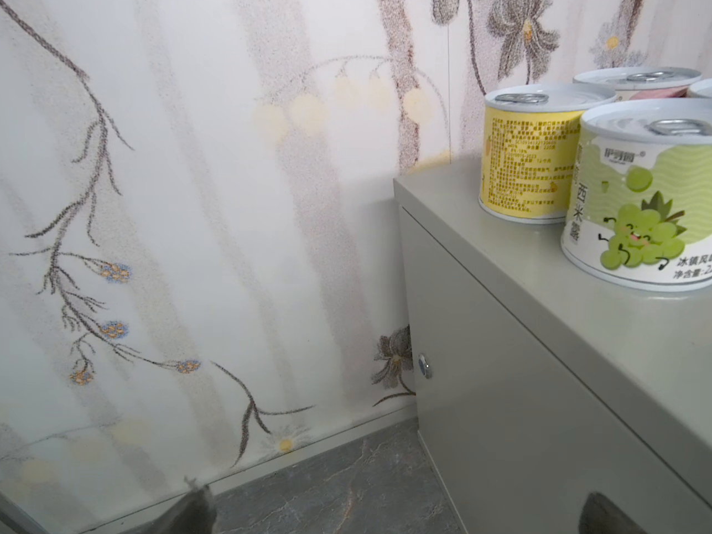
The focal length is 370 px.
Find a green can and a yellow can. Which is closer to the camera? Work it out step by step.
Green can: at (674, 160), depth ≈ 14.2 cm
Yellow can: at (530, 113), depth ≈ 20.2 cm
Depths: 14.2 < 20.2
Answer: green can
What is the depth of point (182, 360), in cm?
43.6
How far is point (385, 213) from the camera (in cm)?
44.5
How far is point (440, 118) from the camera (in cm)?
41.6
